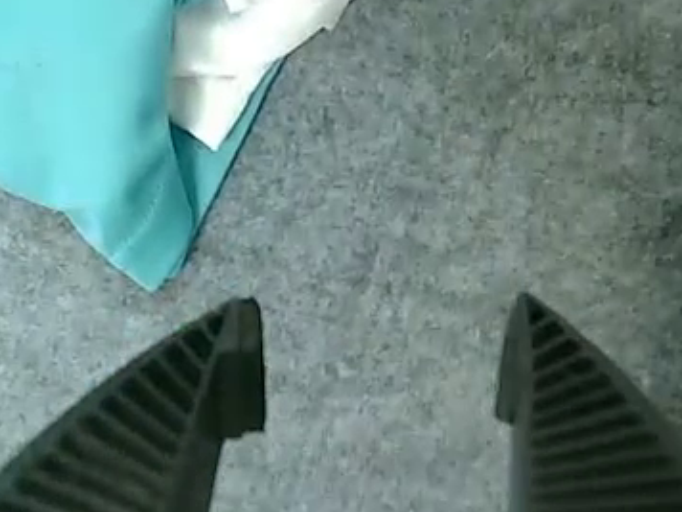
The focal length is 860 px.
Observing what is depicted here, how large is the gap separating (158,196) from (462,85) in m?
0.094

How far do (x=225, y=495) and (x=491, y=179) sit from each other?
127mm

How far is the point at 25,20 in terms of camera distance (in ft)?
0.720

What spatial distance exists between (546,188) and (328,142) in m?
0.066

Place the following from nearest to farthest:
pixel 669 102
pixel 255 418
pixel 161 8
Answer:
1. pixel 255 418
2. pixel 161 8
3. pixel 669 102

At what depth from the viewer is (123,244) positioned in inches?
9.56

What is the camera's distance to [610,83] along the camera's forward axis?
0.253m

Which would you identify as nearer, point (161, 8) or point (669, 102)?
point (161, 8)

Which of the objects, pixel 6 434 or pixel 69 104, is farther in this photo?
pixel 6 434

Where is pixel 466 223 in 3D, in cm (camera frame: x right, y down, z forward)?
(3.8, -1.0, 26.0)

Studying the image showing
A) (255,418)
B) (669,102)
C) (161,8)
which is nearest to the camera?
(255,418)

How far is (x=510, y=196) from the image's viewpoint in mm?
259

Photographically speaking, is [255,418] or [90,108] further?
[90,108]

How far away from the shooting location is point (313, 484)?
10.78 inches

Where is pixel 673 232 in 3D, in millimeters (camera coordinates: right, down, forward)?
(99, -7, 261)

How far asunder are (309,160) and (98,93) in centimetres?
6.6

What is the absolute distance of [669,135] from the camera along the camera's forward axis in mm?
256

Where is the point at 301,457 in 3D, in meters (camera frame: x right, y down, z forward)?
(-0.012, 0.062, 0.272)

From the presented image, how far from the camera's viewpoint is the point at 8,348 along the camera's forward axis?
0.266 meters

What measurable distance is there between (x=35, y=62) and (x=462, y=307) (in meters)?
0.141

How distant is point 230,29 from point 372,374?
0.367 ft

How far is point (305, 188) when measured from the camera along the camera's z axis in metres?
0.258

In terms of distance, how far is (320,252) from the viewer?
261 millimetres
